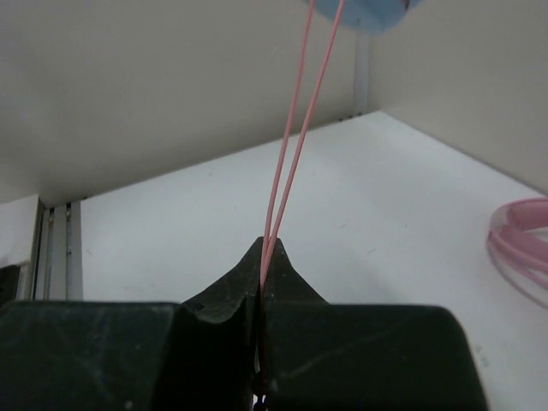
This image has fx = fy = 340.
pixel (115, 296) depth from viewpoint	44 centimeters
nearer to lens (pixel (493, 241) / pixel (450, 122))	pixel (493, 241)
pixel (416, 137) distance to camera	72 centimeters
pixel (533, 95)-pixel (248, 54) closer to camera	pixel (533, 95)
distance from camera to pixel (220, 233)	53 centimeters
